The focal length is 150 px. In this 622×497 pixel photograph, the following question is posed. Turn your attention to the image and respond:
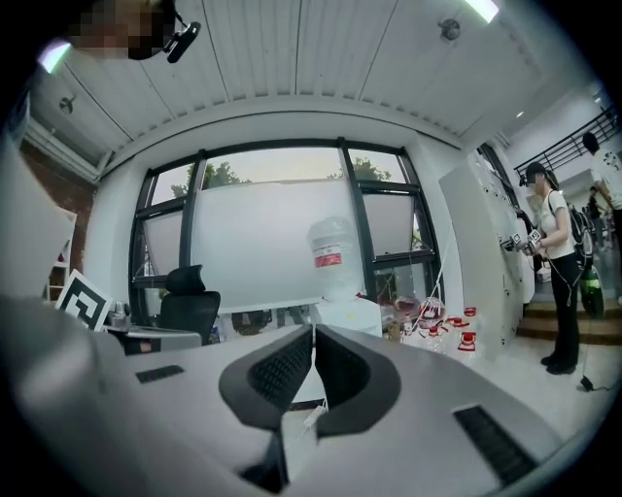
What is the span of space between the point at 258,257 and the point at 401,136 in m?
2.35

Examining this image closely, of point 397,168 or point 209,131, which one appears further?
point 397,168

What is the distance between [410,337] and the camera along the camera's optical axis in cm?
102.8

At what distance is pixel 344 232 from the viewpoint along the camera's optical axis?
2.477 ft

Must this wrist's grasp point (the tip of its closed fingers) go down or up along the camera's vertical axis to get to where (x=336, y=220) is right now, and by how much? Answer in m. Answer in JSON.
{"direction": "up", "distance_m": 0.219}

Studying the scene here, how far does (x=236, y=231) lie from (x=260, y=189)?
493 mm

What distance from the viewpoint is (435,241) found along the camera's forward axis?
4.612 feet

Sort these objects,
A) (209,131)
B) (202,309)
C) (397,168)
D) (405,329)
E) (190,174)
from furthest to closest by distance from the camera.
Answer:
(397,168), (190,174), (209,131), (405,329), (202,309)

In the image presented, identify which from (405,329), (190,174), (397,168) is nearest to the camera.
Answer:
(405,329)

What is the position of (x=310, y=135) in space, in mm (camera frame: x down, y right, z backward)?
(-1407, -44, -1489)

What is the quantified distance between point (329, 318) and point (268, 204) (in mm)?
1191

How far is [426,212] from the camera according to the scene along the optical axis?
4.898 ft

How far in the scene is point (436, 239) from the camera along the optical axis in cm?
138.8

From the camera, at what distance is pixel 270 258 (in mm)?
1299

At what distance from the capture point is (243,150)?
56.68 inches

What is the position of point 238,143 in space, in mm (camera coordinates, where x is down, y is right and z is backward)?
(-1314, -907, -1408)

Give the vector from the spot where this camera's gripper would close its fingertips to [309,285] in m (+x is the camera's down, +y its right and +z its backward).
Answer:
(0.250, -0.034, -1.191)

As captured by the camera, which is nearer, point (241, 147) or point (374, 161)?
point (241, 147)

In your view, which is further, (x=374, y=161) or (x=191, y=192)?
(x=374, y=161)

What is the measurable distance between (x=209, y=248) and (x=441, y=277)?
2486mm

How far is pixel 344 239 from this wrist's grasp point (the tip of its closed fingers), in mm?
672

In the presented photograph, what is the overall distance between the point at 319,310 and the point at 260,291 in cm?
72.6

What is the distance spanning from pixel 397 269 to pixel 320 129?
74.59 inches

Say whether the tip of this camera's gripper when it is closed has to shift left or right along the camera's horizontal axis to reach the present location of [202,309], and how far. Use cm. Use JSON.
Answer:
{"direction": "left", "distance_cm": 64.9}

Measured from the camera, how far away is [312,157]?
1531 mm

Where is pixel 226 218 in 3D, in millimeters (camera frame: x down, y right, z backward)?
(-332, -865, -1312)

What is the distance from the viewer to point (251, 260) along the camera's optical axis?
128.0 centimetres
